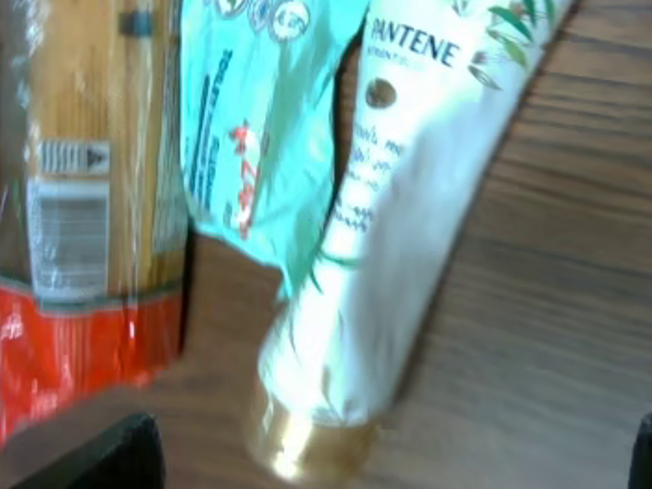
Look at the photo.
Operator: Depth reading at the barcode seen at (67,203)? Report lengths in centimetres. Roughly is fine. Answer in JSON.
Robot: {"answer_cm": 21}
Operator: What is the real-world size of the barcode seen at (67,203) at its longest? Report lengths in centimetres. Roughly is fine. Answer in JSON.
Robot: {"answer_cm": 4}
